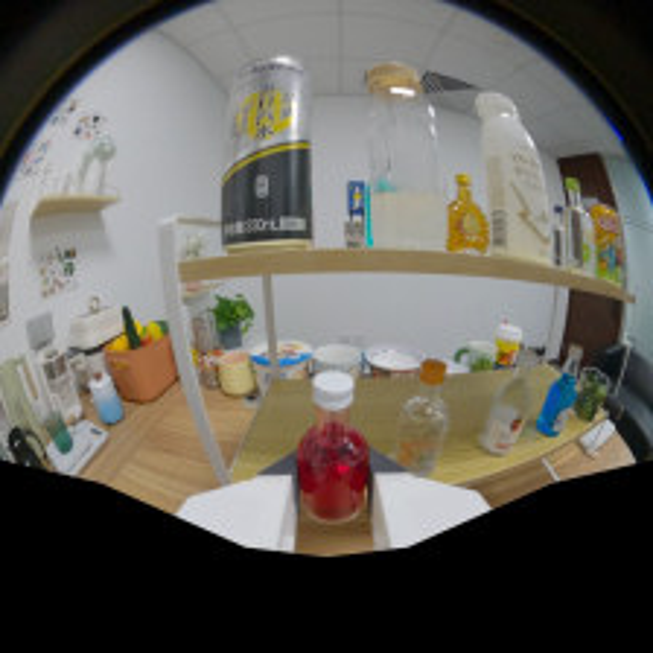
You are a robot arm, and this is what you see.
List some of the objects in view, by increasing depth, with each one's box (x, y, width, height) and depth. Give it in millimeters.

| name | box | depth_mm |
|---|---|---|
| black silver beverage can | [222, 55, 90, 199] | 111 |
| clear glass bottle | [367, 61, 79, 190] | 118 |
| clear bottle orange cap | [420, 359, 26, 26] | 153 |
| clear glass bottle | [391, 359, 58, 119] | 154 |
| clear glass bottle | [478, 350, 61, 105] | 159 |
| small amber bottle | [446, 175, 44, 79] | 221 |
| orange basket | [102, 335, 76, 67] | 483 |
| white bowl | [312, 344, 49, 35] | 610 |
| green potted plant | [210, 294, 44, 56] | 1316 |

